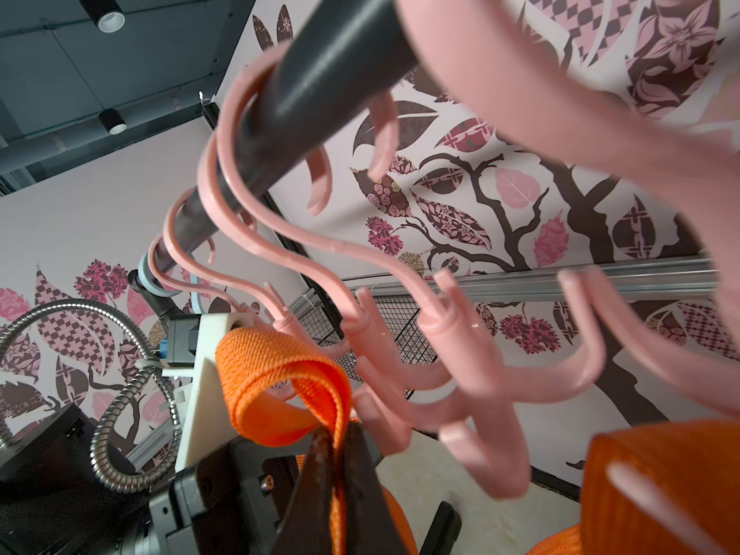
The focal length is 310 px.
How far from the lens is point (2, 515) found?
0.510 feet

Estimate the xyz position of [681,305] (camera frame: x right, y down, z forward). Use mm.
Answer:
(354, 29, 398)

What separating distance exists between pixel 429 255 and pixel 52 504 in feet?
1.703

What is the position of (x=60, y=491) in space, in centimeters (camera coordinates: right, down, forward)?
(-17.7, 11.4, 16.3)

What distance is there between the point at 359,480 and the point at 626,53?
387 millimetres

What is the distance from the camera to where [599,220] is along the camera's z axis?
15.20 inches

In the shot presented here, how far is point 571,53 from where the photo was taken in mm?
308

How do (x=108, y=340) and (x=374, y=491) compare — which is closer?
(x=374, y=491)

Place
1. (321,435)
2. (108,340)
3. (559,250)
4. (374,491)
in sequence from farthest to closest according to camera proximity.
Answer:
1. (108,340)
2. (559,250)
3. (321,435)
4. (374,491)

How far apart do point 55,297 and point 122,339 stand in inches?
5.21

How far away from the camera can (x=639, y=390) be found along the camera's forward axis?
1.604ft

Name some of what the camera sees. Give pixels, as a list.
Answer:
- strap (280, 374)

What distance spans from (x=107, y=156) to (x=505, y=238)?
75.6 cm

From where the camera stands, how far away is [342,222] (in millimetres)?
659

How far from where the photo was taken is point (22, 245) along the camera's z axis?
49.0 centimetres

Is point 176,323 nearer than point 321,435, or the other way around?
point 321,435

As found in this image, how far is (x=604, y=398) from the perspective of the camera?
0.531 m

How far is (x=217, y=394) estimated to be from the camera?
0.185 meters
